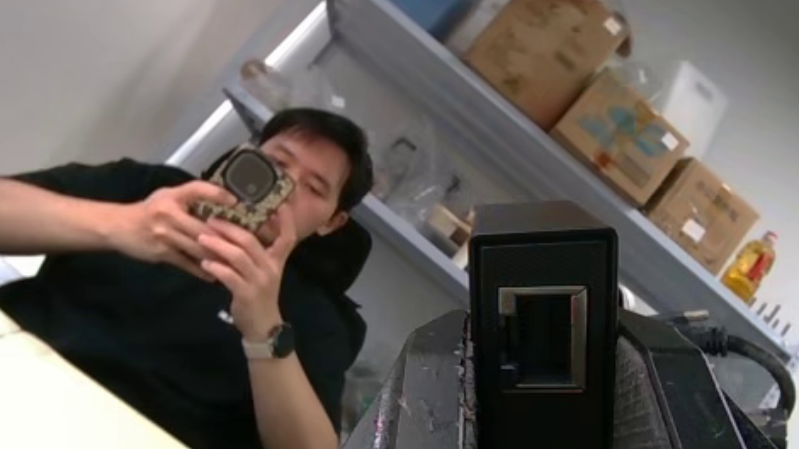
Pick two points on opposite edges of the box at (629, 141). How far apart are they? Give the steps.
True span ≈ 25.9 cm
Endpoints: (578, 99), (668, 174)
Span in the image = √((668 − 578)² + (174 − 99)²) = 117 px
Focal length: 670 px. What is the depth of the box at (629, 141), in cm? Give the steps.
Distance = focal length × true span ÷ span in the image = 670 × 25.9 ÷ 117 = 148.3 cm
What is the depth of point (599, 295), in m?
0.089
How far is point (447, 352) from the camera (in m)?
0.085
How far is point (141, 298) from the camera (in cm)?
88.3
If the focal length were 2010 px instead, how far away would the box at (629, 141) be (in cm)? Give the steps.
Distance = focal length × true span ÷ span in the image = 2010 × 25.9 ÷ 117 = 444.9 cm
